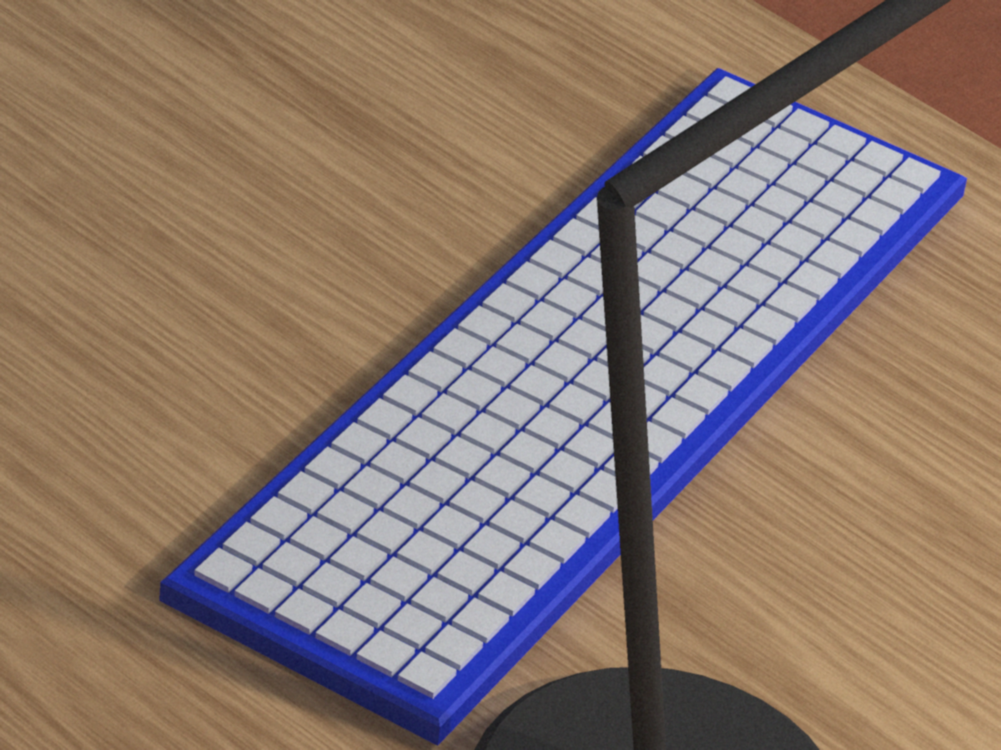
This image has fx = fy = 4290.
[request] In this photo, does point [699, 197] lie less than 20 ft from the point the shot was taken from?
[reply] yes
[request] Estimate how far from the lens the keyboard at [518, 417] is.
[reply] 5.8 ft
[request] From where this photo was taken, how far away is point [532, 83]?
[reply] 6.4 ft
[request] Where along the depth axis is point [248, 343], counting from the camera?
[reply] 5.9 ft
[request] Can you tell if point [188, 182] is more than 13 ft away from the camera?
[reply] no
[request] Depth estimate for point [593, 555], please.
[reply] 5.6 ft
